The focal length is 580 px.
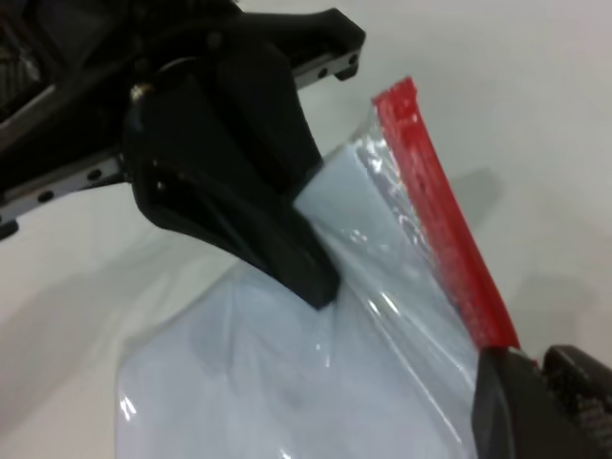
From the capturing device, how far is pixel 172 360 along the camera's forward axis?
32.3cm

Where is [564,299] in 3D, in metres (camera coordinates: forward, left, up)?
(0.233, -0.105, -0.026)

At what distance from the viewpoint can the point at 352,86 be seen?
0.39 m

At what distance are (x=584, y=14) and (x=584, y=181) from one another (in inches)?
4.80

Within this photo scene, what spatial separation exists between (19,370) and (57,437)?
8.0cm

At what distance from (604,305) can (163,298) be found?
9.56 inches

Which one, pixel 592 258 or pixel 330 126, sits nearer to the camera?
pixel 592 258

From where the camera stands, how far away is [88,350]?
36.6cm

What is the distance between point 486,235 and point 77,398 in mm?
248

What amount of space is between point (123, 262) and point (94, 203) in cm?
9.4

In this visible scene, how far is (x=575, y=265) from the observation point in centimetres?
23.9

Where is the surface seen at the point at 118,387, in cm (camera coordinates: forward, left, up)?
(33.2, 10.3, -8.7)

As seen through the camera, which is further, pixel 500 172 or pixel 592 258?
pixel 500 172

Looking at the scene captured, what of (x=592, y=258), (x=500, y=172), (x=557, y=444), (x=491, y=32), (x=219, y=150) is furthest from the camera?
(x=491, y=32)

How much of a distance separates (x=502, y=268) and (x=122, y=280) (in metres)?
0.25

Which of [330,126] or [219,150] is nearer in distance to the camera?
[219,150]

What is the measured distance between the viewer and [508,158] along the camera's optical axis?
0.954 ft

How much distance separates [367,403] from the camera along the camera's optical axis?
0.25 m

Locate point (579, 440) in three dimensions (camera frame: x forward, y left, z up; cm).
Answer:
(9.2, -4.4, -3.2)

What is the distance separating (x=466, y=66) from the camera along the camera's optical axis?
1.142 feet

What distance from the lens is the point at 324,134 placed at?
1.238 ft

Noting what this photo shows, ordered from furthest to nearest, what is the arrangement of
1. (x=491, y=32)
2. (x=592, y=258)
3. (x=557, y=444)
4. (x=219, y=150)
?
(x=491, y=32) > (x=592, y=258) > (x=219, y=150) > (x=557, y=444)

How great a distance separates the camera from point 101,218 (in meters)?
0.45
